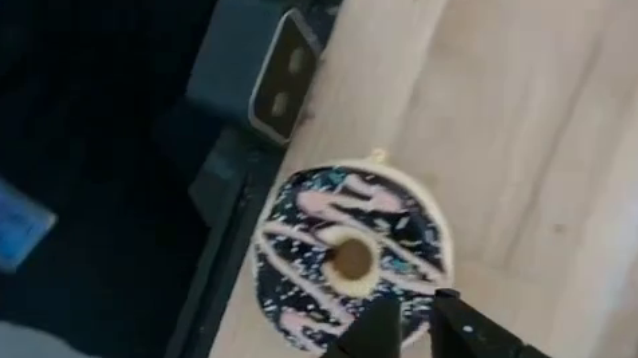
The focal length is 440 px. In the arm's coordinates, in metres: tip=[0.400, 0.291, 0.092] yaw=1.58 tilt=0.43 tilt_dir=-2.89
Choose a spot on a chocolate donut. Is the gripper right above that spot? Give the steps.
Chocolate donut: pixel (350, 256)
Where the gripper would land: (417, 284)
Offset right in the picture ≈ -0.026 m
Offset up in the picture ≈ 0.012 m
Picture right, in the arm's axes = (cos(yaw), sin(yaw)) = (cos(1.58), sin(1.58)) = (-0.009, 1.000)
Picture up, in the arm's axes = (-sin(yaw), cos(yaw)) = (-1.000, -0.009)
Move = offset right * picture right + offset up * picture up = -0.026 * (-0.009, 1.000) + 0.012 * (-1.000, -0.009) = (-0.012, -0.026) m
Target = tip + move = (0.400, 0.291) + (-0.012, -0.026) = (0.388, 0.265) m
Length of the move = sqrt((-0.012)^2 + (-0.026)^2) = 0.029 m
Lined up (within 0.02 m)? 0.029 >= 0.02, so no
